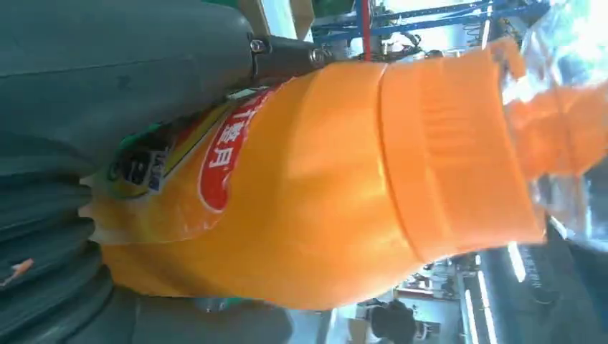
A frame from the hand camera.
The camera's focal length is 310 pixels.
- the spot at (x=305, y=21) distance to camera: 871 mm
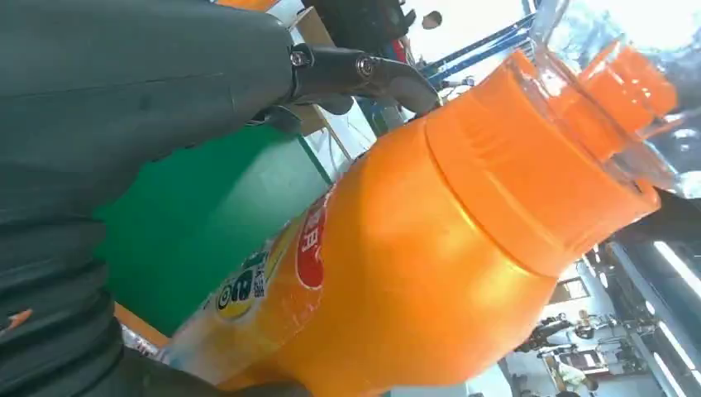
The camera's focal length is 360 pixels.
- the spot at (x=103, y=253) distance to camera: 321 mm
